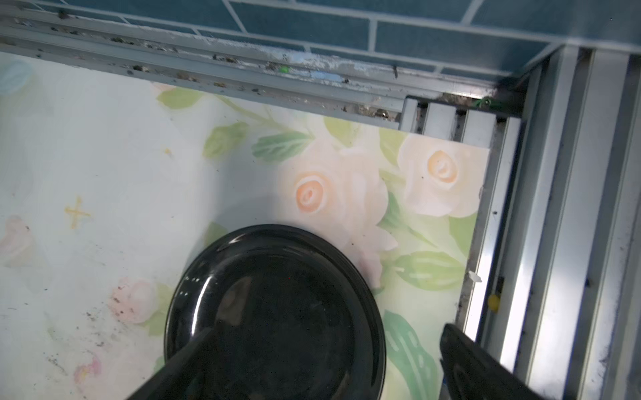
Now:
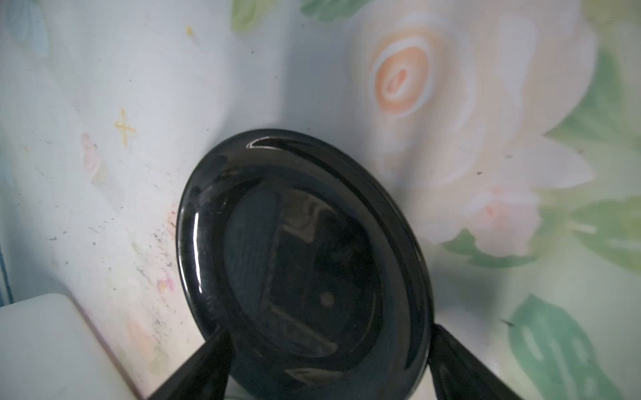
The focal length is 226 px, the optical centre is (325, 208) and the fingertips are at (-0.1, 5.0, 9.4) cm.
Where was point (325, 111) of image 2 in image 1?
[266, 210]
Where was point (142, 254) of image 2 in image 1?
[62, 339]
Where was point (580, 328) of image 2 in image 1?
[409, 325]
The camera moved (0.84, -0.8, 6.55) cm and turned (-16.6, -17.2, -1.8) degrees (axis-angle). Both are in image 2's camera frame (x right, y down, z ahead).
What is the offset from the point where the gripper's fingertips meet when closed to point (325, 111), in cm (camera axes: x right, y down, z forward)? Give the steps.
Same point in image 1: (266, 210)
Lens distortion: small, but non-square pixels can throw off triangulation
Estimated depth ≈ 10.8 cm
Right of the camera ≈ 0.0 cm
Down from the camera ≈ -4.4 cm
Offset = (right, down, depth) - fingertips = (0.0, -4.4, 10.8) - (-0.1, 5.0, 9.4) = (0.1, -9.4, 1.4) cm
Would the fingertips close on that exact spot? no
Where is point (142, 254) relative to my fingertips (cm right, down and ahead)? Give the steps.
Same point in image 1: (62, 339)
Lens distortion: small
Corrected for the turn = (62, 339) rotated by (16.6, 17.2, 1.8) degrees = (196, 239)
Shift in x = 196 - 142 = 54 px
Pixels from centre = 196 - 325 = -129 px
Depth = (focal length * move right - pixels from centre * move ahead) / shift = (226 * 0.84 - (-129) * 6.55) / 54 = (189.84 - (-844.95)) / 54 = 1034.79 / 54 = 19.2 cm
Right of the camera ≈ -15.6 cm
Down from the camera ≈ 3.6 cm
Offset = (right, down, depth) - fingertips = (-15.6, 3.6, 19.2) - (-0.1, 5.0, 9.4) = (-15.5, -1.4, 9.8) cm
Would the fingertips close on that exact spot? no
